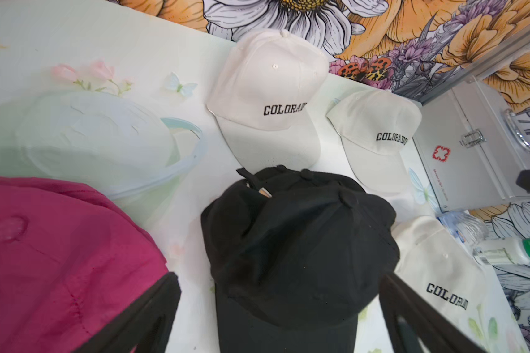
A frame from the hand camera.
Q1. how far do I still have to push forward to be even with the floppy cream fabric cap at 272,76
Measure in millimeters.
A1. 250 mm.

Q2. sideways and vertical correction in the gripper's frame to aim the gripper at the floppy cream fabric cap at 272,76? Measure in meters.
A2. Left 0.013 m / up 0.061 m.

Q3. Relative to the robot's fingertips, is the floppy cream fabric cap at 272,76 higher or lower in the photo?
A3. Higher.

